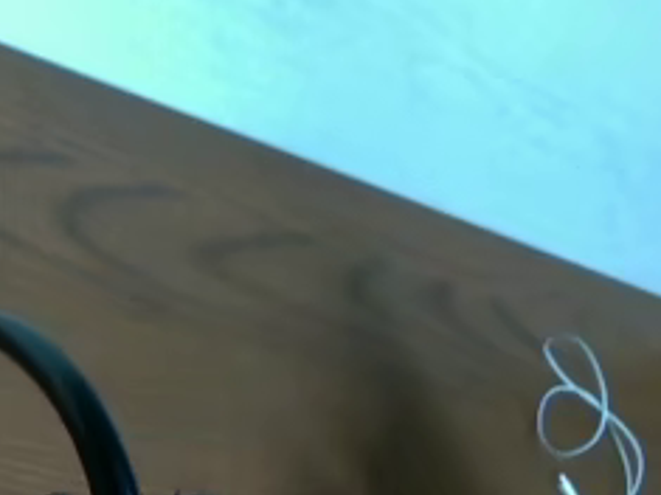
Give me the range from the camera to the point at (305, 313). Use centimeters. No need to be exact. 65
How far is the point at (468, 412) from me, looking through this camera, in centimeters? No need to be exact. 74
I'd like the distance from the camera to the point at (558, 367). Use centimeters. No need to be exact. 84
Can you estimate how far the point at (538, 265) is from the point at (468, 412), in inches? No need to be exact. 8
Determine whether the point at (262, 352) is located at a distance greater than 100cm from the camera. no
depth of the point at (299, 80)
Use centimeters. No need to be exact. 62
